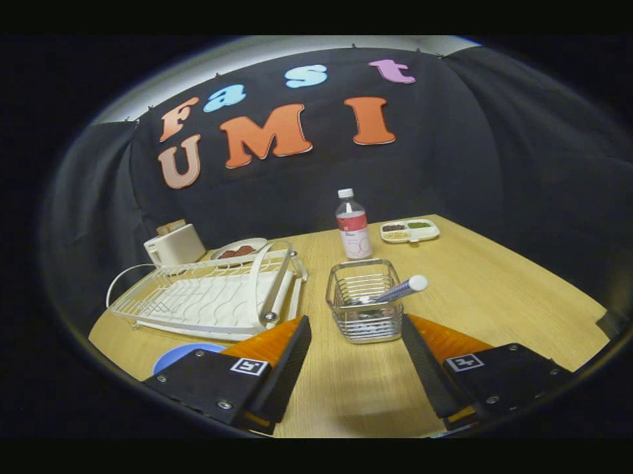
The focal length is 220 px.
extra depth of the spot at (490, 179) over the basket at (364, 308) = 15.3 in
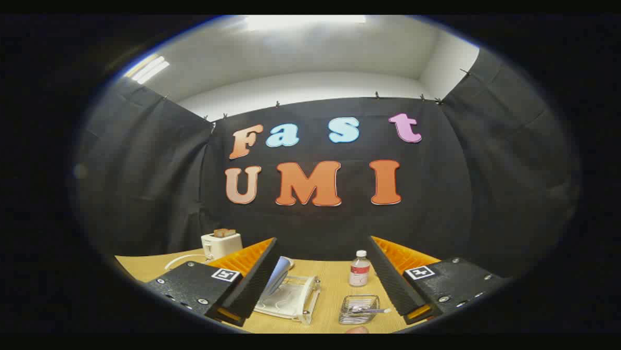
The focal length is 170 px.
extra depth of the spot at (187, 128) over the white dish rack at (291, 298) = 22.5 in
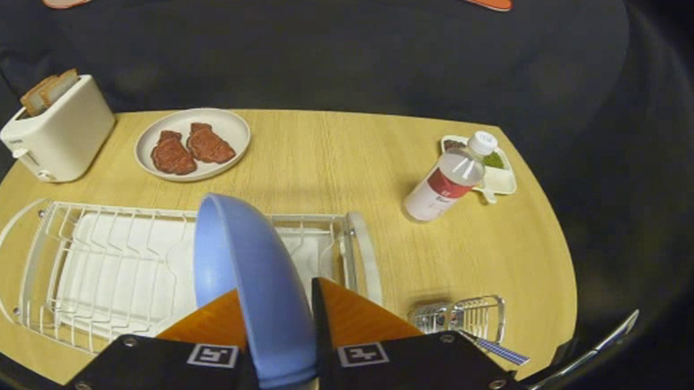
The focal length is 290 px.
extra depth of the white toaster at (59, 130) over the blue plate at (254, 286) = 6.1 in
